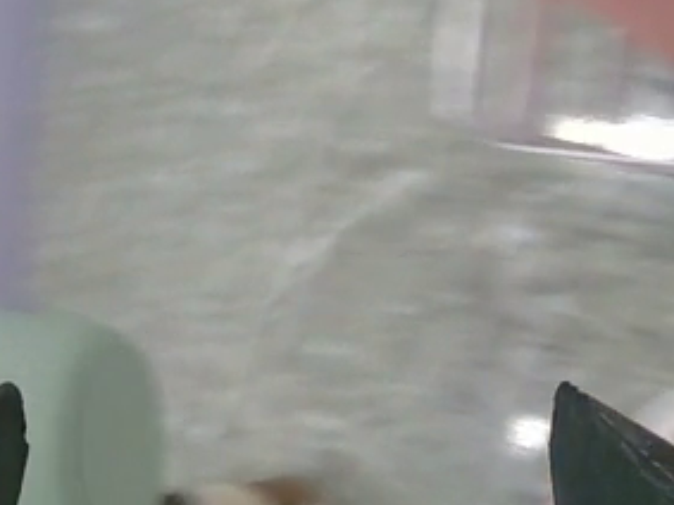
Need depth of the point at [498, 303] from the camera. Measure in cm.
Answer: 44.8
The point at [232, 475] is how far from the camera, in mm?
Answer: 601
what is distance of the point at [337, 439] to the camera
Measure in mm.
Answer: 529
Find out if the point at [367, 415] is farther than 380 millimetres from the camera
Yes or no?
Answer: Yes
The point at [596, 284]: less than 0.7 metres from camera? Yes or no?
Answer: Yes
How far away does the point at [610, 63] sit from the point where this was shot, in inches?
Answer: 16.1
